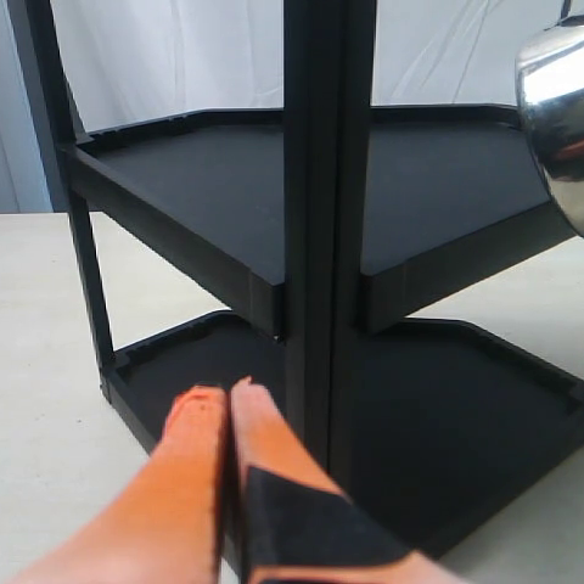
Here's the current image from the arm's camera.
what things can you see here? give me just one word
rack
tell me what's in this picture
a black two-tier rack stands on a pale surface, with orange gripper fingers in front of it and part of a shiny metal object at the right edge.
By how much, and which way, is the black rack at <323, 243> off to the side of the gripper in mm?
right: 30 mm
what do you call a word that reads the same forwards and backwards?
it's called a palindrome.
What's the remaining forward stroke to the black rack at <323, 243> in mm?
77 mm
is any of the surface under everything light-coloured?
yes, it's pale
